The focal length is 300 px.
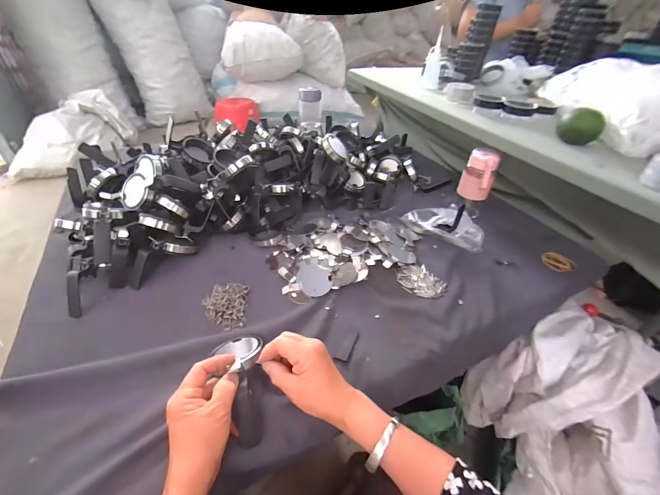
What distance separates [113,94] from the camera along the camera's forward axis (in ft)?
6.744

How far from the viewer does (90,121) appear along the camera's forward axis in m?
1.757

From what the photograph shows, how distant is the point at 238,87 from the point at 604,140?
2.390m

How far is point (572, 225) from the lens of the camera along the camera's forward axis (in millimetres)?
669

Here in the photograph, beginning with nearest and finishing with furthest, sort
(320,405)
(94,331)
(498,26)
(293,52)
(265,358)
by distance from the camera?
(320,405) → (265,358) → (94,331) → (498,26) → (293,52)

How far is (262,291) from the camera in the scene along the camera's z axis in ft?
1.714

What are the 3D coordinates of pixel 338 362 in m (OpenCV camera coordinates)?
(0.012, 0.162, 0.426)

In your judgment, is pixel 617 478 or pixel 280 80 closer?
pixel 617 478

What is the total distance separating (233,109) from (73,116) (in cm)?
92.2

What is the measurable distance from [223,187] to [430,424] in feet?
2.007

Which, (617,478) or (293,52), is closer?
(617,478)

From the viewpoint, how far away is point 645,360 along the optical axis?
51.9 centimetres

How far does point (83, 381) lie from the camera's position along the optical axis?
41.5 centimetres

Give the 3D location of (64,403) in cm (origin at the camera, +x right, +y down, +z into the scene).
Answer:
(-33.9, 19.9, 38.5)

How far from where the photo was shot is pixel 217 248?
600mm

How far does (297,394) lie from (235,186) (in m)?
0.429

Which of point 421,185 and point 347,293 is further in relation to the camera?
point 421,185

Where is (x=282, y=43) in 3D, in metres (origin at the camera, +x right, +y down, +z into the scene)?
(-0.326, -1.405, 2.087)

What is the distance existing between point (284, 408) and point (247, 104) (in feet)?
7.422

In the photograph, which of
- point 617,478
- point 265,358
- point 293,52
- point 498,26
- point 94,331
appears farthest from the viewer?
point 293,52

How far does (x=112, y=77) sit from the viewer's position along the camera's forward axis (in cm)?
207.5

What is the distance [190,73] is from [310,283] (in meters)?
2.616

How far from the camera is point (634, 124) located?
50.7cm
